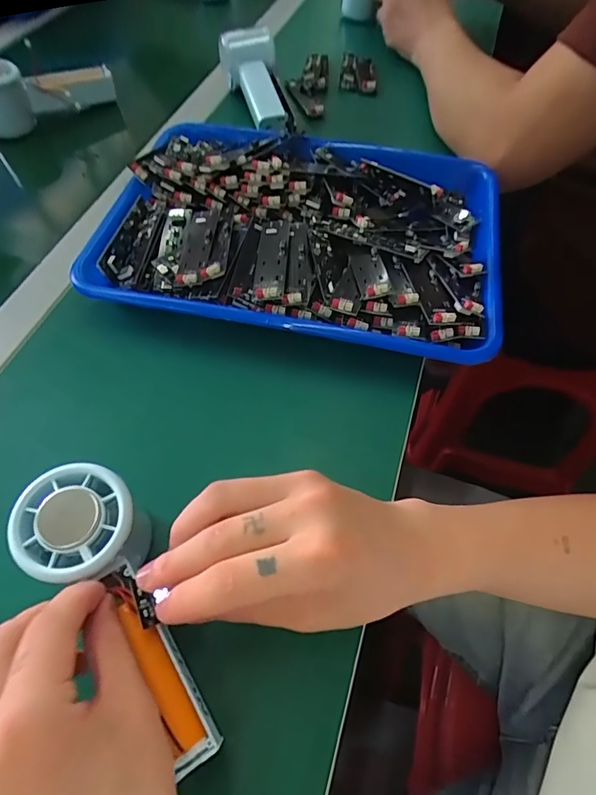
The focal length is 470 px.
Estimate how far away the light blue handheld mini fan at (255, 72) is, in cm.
54.4
